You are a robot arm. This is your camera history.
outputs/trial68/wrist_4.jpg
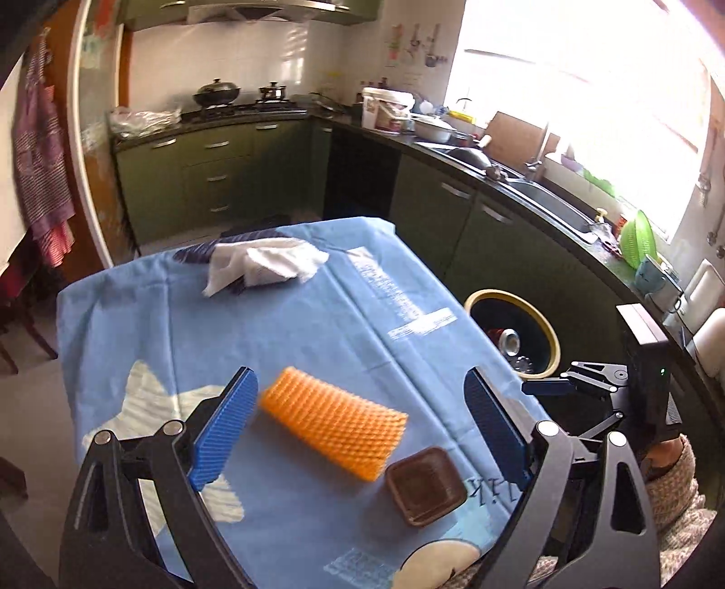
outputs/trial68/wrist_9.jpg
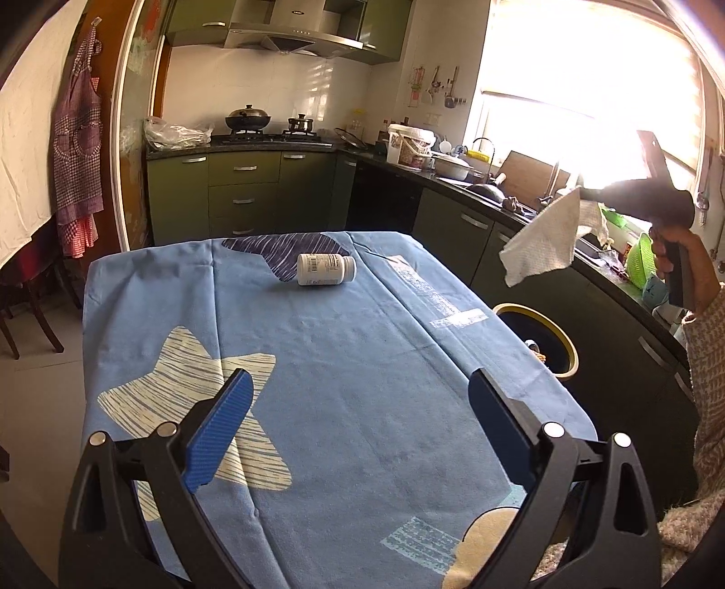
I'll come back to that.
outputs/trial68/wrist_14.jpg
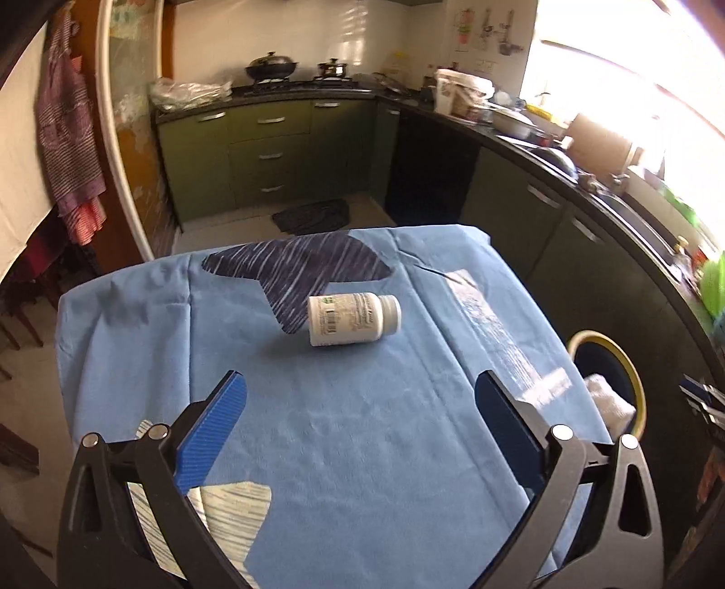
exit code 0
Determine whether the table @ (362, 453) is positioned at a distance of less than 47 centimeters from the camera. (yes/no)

yes

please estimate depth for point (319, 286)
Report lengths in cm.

approximately 31.6 centimeters

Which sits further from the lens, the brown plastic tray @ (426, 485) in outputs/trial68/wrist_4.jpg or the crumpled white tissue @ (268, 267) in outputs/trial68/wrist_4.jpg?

the crumpled white tissue

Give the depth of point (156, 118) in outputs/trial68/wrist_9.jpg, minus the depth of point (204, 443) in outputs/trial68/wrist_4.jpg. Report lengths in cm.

99.2 centimeters

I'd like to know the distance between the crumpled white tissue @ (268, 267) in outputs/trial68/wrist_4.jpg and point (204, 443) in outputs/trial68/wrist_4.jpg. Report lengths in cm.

approximately 32.0 centimeters

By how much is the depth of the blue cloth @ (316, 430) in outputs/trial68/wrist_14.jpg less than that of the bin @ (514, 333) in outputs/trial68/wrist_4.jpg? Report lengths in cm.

31.0 centimeters

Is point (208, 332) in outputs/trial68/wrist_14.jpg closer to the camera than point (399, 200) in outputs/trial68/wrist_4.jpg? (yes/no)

yes

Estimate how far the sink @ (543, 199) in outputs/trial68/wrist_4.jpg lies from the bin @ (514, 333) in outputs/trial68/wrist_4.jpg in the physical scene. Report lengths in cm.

approximately 80.8 centimeters

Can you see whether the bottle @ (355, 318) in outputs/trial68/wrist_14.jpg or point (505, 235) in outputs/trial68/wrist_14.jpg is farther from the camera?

point (505, 235) in outputs/trial68/wrist_14.jpg

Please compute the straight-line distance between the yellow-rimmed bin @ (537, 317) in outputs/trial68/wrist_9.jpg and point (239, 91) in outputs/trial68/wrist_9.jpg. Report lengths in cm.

approximately 231.3 centimeters

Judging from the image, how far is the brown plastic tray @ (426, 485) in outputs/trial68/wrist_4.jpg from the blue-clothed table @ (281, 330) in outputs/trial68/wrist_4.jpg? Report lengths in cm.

approximately 25.2 centimeters

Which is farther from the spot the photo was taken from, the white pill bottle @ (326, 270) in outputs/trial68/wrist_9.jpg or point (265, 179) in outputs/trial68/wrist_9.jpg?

point (265, 179) in outputs/trial68/wrist_9.jpg

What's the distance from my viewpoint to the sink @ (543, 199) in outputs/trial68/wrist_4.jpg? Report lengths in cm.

approximately 95.8 centimeters

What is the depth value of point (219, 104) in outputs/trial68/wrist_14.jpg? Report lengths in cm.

approximately 106.9 centimeters

